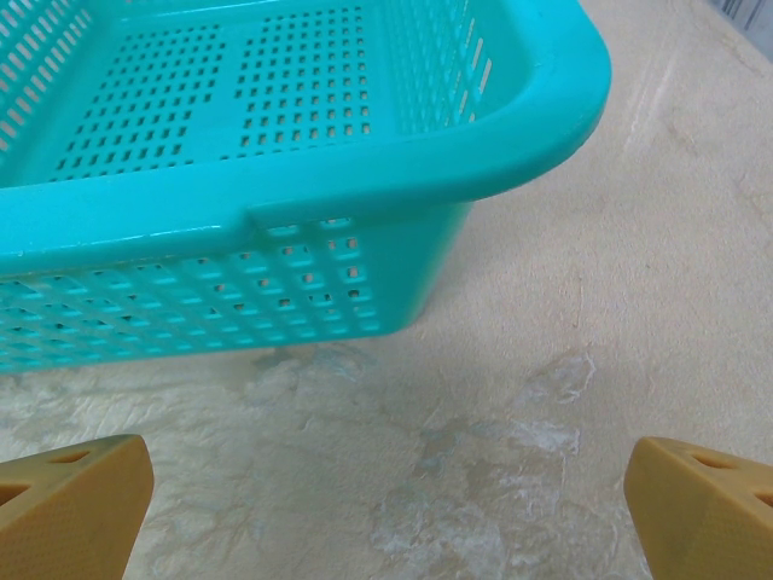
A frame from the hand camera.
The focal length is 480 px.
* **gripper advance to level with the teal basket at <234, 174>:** 11mm.
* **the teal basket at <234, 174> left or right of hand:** Left.
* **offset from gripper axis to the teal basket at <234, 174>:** 26mm left and 53mm up.
